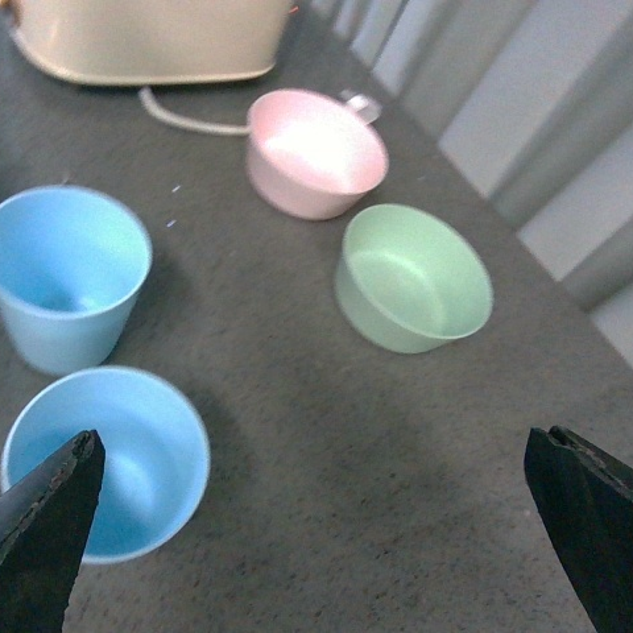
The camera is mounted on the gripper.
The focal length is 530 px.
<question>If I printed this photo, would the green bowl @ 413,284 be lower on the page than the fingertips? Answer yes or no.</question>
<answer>No.</answer>
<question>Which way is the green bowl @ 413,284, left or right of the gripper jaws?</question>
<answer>Confirmed: right.</answer>
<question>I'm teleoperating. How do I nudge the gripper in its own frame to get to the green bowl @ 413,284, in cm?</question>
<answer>Shift 11.8 cm to the right, 11.8 cm down and 31.2 cm forward.</answer>
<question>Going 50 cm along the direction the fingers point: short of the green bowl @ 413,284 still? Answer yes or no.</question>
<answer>no</answer>
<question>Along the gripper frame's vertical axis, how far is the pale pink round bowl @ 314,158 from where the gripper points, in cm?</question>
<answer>It's 3.8 cm down.</answer>
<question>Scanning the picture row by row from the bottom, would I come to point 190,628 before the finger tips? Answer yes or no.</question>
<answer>Yes.</answer>
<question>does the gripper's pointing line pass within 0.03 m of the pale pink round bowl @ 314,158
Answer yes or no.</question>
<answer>no</answer>
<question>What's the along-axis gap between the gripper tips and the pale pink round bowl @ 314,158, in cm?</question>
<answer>About 40.4 cm along the axis.</answer>
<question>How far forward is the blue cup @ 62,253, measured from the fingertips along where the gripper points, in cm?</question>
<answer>About 19.3 cm.</answer>
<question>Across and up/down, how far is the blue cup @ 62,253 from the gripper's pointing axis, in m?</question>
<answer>To center the blue cup @ 62,253 on the tool axis, the gripper moves 0.117 m to the left and 0.042 m down.</answer>
